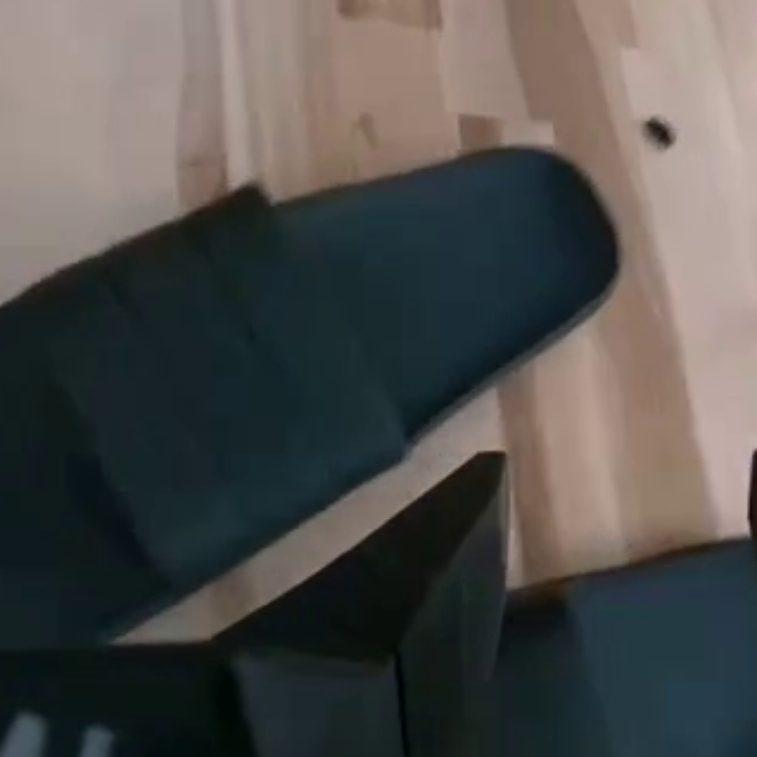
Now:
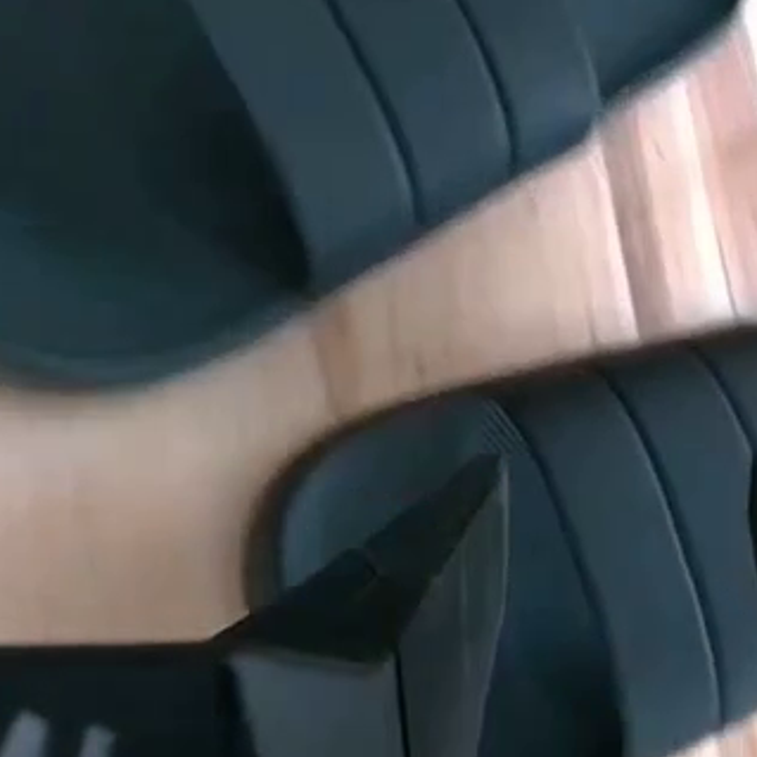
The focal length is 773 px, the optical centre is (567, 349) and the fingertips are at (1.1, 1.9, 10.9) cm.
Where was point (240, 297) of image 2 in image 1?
[127, 598]
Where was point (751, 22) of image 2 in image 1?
[665, 251]
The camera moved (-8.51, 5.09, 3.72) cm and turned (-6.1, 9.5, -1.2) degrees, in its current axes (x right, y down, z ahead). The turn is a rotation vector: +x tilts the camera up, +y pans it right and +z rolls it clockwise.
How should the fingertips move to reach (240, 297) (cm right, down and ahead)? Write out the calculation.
Same point in image 1: (127, 598)
Lens distortion: small
Without the rotation = (127, 598) rotated by (6.1, -9.5, 1.2) degrees = (-50, 522)
Parallax in x = -50 - 240 = -290 px
Pixels from centre = -50 - 567 = -617 px
Depth = (focal length × move right - pixels from centre × move ahead) / parallax = (773 × (-8.51) - (-617) × 3.72) / (-290) = (-6578.23 - (-2295.24)) / (-290) = -4282.99 / (-290) = 14.8 cm
Right of the camera = (x - centre x) × depth / focal length = (240 - 567) × 14.8 / 773 = -6.3 cm
Down from the camera = (y - centre y) × depth / focal length = (297 - 349) × 14.8 / 773 = -1.0 cm
From the fingertips = (right, down, depth) - fingertips = (-6.3, -1.0, 14.8) - (1.1, 1.9, 10.9) = (-7.4, -2.9, 3.9) cm
Between the fingers? no
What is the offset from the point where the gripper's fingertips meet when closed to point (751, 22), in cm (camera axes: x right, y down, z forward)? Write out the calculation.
Same point in image 1: (665, 251)
Lens distortion: small
Without the rotation = (665, 251) rotated by (6.1, -9.5, 1.2) degrees = (540, 168)
Parallax in x = 540 - 751 = -211 px
Pixels from centre = 540 - 567 = -27 px
Depth = (focal length × move right - pixels from centre × move ahead) / parallax = (773 × (-8.51) - (-27) × 3.72) / (-211) = (-6578.23 - (-100.44)) / (-211) = -6477.79 / (-211) = 30.7 cm
Right of the camera = (x - centre x) × depth / focal length = (751 - 567) × 30.7 / 773 = 7.3 cm
Down from the camera = (y - centre y) × depth / focal length = (22 - 349) × 30.7 / 773 = -13.0 cm
From the fingertips = (right, down, depth) - fingertips = (7.3, -13.0, 30.7) - (1.1, 1.9, 10.9) = (6.2, -14.9, 19.8) cm
Between the fingers? no
